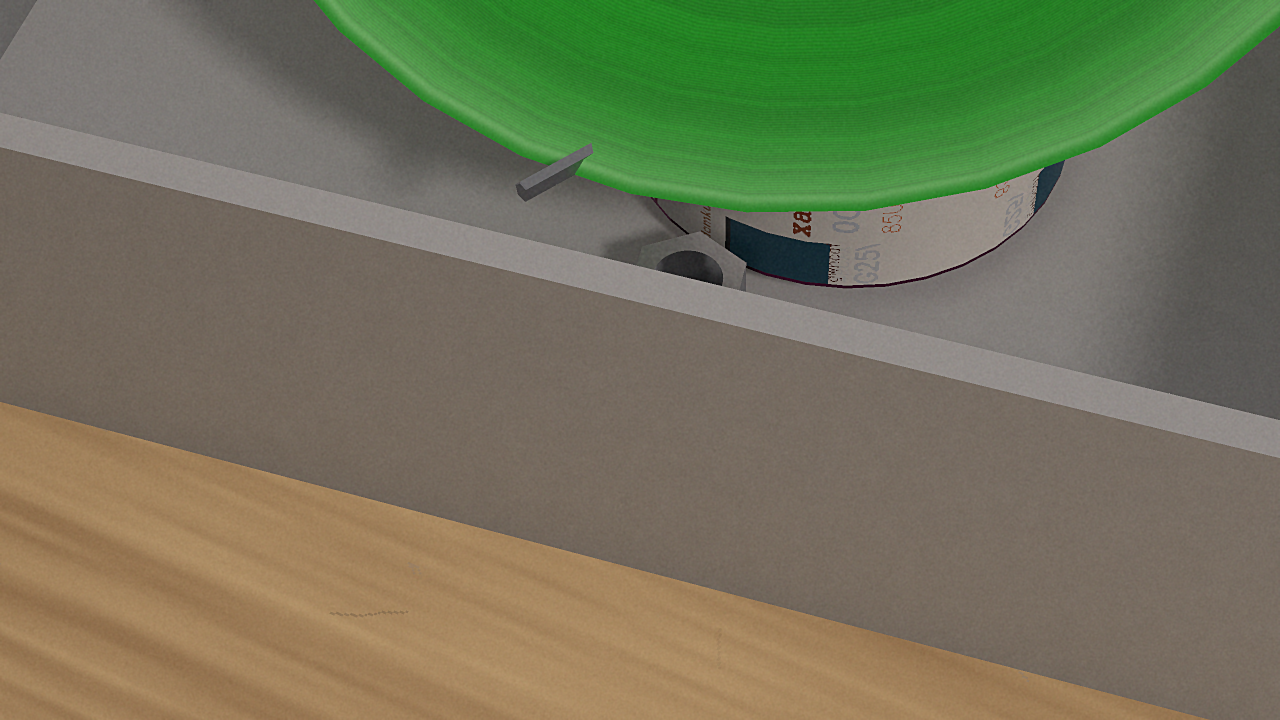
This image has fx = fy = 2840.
The distance between the lens and point <1047, 586> is 17.8 inches.
The estimated depth of point <229, 209> from the camera is 17.5 inches.
In this image, the depth of point <1212, 43> is roughly 18.7 inches.
The depth at point <531, 605> is 19.1 inches.
The direct distance between point <229, 209> and point <1212, 43> works out to 6.5 inches.
Point <26, 95> appears at a camera distance of 21.8 inches.
Point <892, 314> is at a depth of 20.4 inches.
